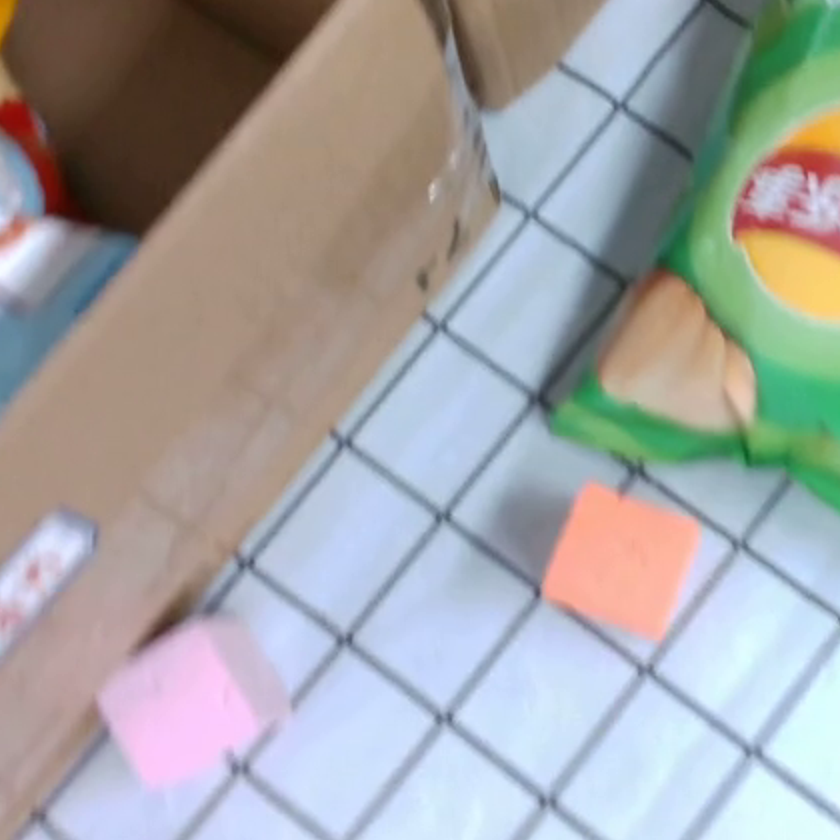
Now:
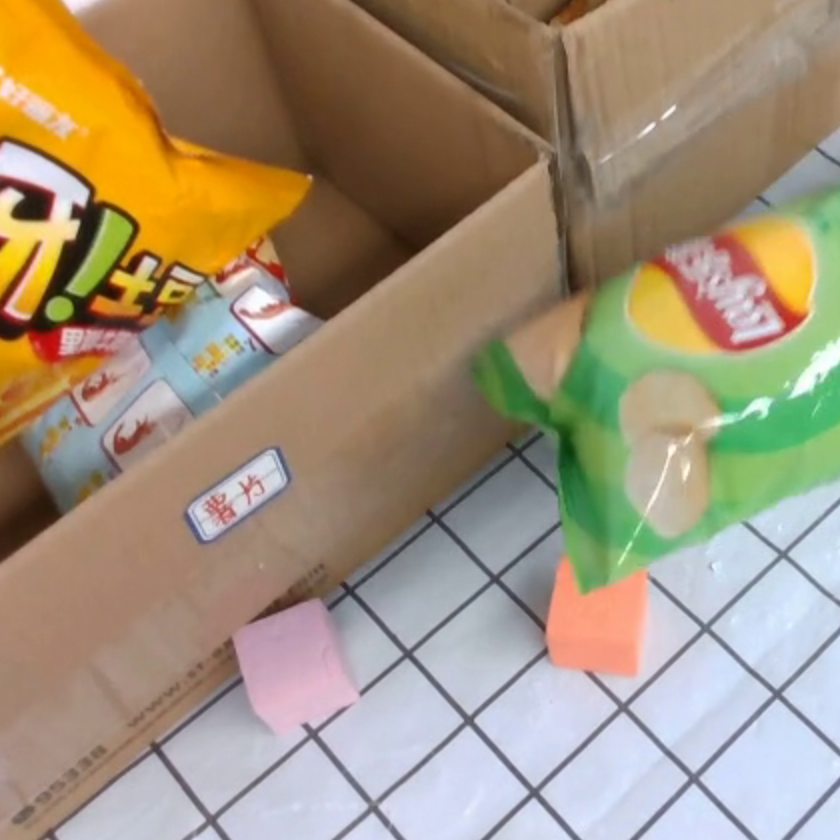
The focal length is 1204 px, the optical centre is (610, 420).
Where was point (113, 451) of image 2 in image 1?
out of view
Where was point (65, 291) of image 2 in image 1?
out of view
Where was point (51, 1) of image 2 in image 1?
out of view
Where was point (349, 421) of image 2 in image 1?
[171, 414]
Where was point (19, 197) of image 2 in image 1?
out of view
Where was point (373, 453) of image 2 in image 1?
[226, 424]
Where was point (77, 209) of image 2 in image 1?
out of view
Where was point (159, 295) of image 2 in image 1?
out of view
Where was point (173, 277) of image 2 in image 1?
out of view
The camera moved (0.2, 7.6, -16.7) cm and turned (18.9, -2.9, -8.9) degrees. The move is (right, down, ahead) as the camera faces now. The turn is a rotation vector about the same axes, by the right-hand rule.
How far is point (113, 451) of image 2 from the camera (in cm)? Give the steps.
In image 1: out of view, so can't triangulate
Estimated depth ≈ 46.3 cm
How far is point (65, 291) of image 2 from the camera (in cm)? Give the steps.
In image 1: out of view, so can't triangulate
Estimated depth ≈ 43.7 cm
